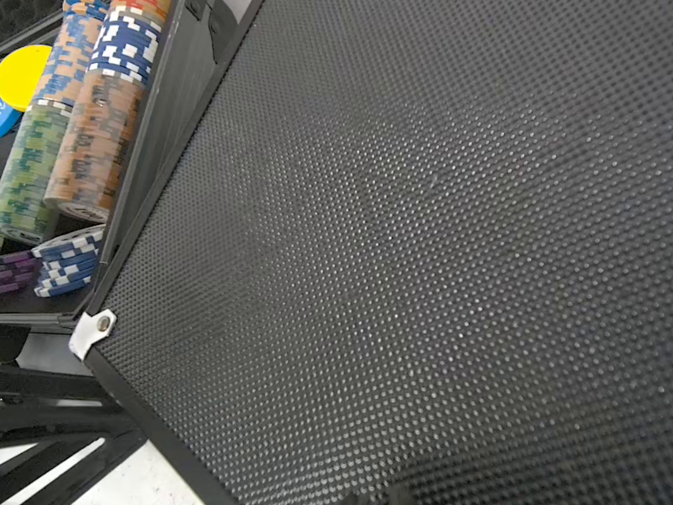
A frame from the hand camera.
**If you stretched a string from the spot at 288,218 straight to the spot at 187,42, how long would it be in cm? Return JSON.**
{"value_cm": 17.1}

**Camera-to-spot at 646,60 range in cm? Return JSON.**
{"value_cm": 9.8}

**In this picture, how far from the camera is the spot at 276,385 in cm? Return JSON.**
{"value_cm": 12.6}

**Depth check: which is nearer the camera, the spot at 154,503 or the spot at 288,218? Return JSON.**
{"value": "spot at 288,218"}

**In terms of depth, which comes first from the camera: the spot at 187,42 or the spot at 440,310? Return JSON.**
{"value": "spot at 440,310"}

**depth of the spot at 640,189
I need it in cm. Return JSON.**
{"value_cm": 9.0}

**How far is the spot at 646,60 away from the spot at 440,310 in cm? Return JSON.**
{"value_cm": 7.6}

